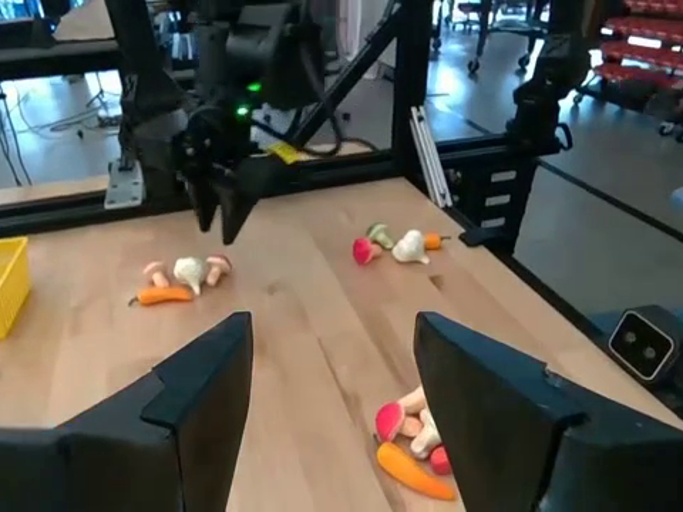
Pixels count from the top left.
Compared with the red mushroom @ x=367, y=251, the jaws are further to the left in the image.
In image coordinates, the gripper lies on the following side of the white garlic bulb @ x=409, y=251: left.
